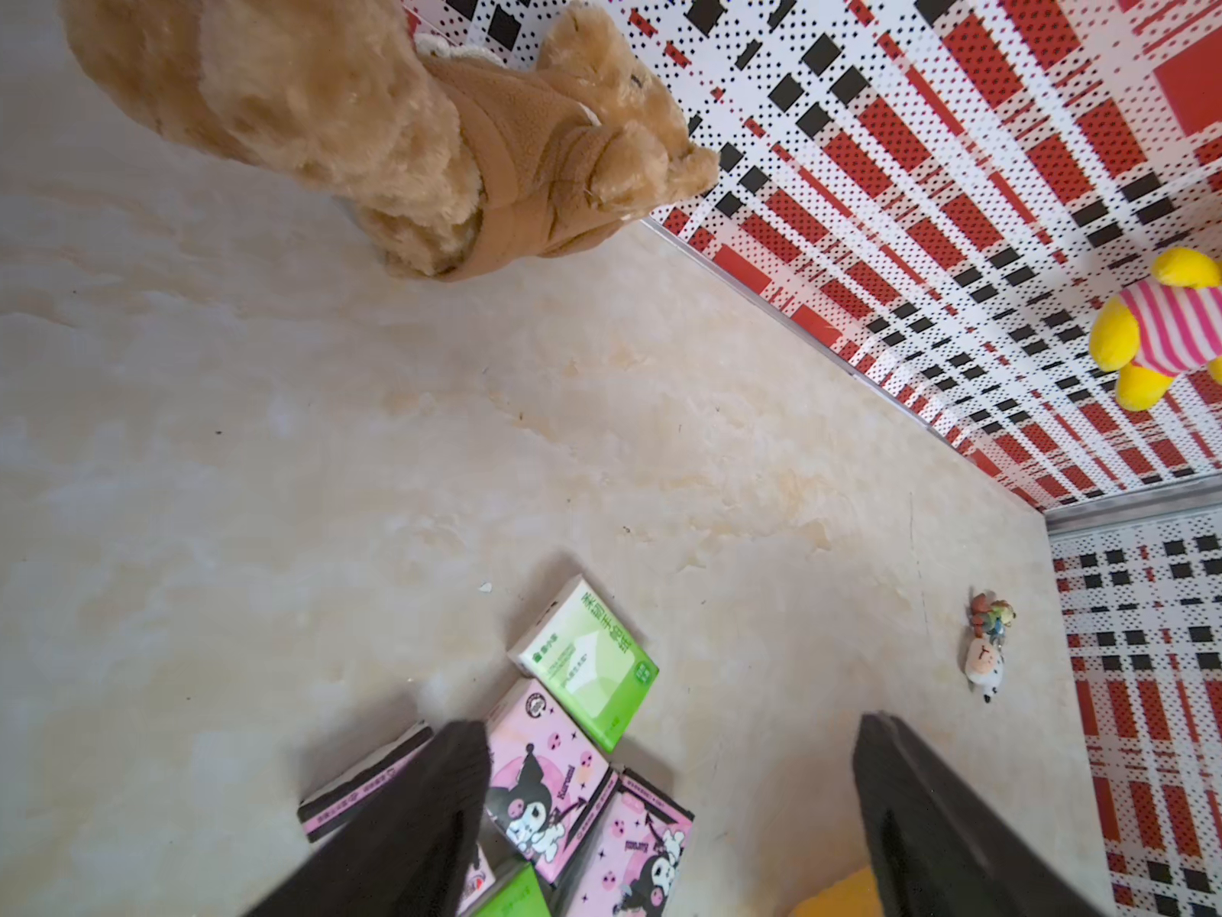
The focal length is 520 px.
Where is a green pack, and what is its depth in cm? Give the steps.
Position in the image: (579, 651)
Edge pixels: (544, 614), (637, 710)
Span in pixels = √((637 - 544)² + (710 - 614)²) = 134 px
Real span ≈ 7.5 cm
Distance from the camera = focal length × real span / span in pixels = 520 × 7.5 / 134 = 29.1 cm
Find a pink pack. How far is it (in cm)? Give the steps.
Position in the image: (553, 778)
Edge pixels: (487, 719), (586, 832)
Span in pixels = √((586 - 487)² + (832 - 719)²) = 150 px
Real span ≈ 7.3 cm
Distance from the camera = focal length × real span / span in pixels = 520 × 7.3 / 150 = 25.3 cm
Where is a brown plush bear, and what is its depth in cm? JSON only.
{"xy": [487, 163], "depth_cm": 25.1}
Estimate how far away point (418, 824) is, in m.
0.074
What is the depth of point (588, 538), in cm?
33.6
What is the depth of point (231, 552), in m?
0.231
